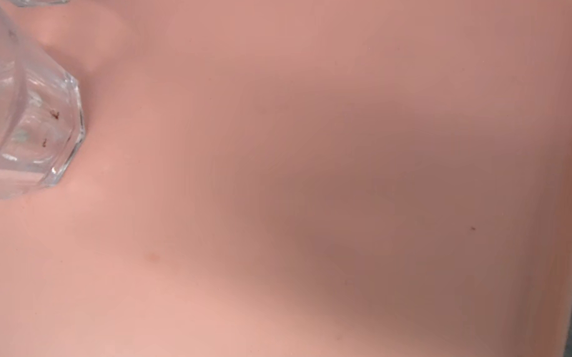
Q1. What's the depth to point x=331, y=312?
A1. approx. 17.7 centimetres

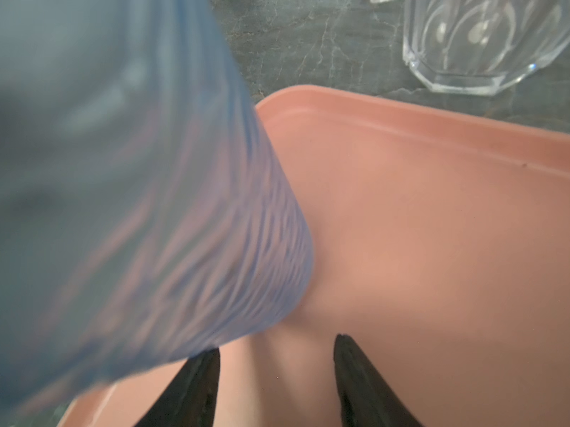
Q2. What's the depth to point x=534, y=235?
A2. approx. 9.5 centimetres

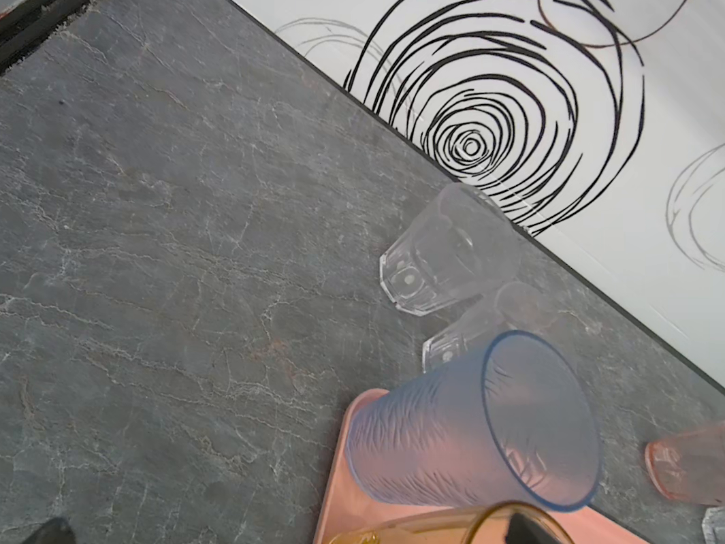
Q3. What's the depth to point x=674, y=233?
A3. approx. 59.6 centimetres

